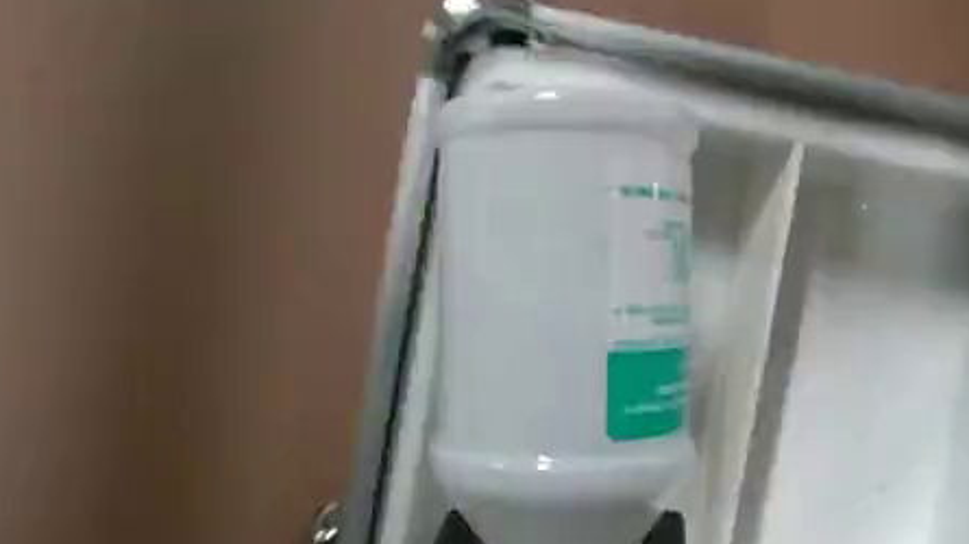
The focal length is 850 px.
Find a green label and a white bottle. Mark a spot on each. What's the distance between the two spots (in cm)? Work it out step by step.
Green label: pixel (647, 377), depth ~ 13.4 cm
White bottle: pixel (560, 442), depth ~ 12.9 cm
Difference across the image ~ 1.6 cm
Depth difference = 13.4 - 12.9 = 0.5 cm
Straight-line distance = sqrt(difference across the image**2 + depth difference**2) = sqrt(1.6**2 + 0.5**2) = 1.7 cm
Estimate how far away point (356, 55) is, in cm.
27.5
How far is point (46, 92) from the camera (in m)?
0.266
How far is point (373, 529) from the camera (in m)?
0.167
